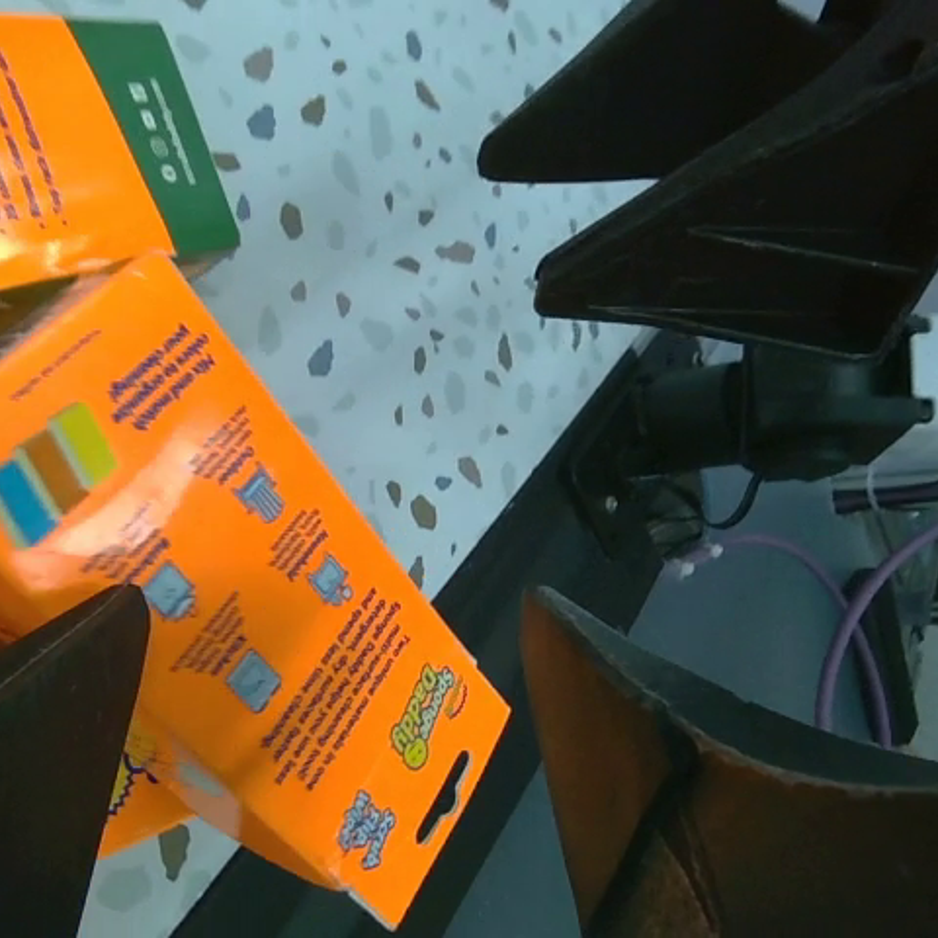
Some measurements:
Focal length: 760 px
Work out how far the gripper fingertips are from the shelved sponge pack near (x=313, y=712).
About 0.044 meters
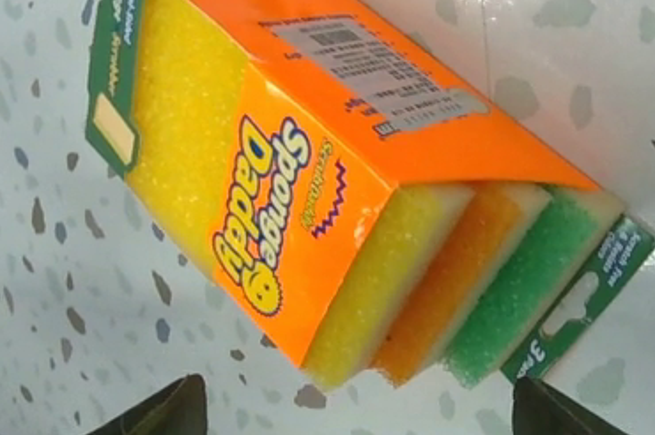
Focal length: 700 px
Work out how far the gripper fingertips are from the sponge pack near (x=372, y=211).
About 0.043 meters
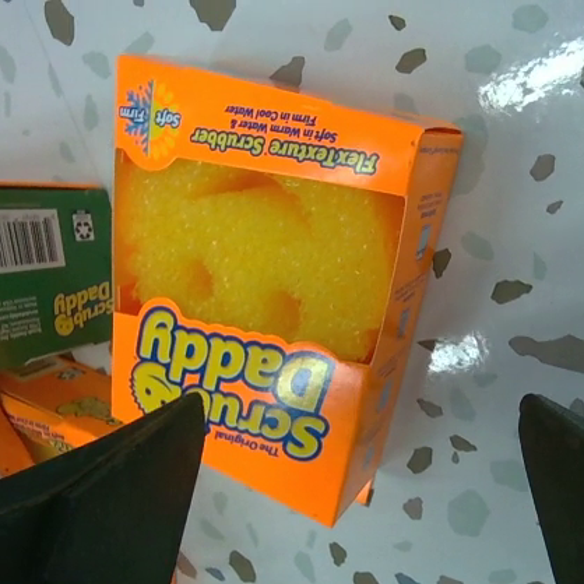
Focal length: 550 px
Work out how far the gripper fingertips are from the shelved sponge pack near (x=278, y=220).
About 0.061 meters
